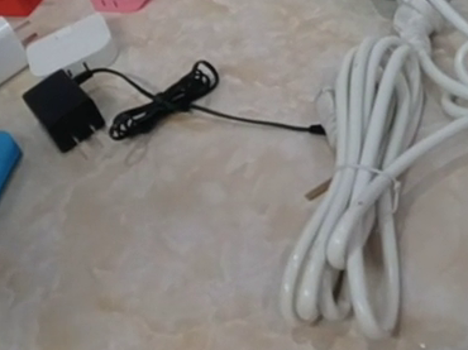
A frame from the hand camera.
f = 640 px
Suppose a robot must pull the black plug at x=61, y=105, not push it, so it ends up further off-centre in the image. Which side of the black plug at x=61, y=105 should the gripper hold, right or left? left
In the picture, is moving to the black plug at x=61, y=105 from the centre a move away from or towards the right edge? away from
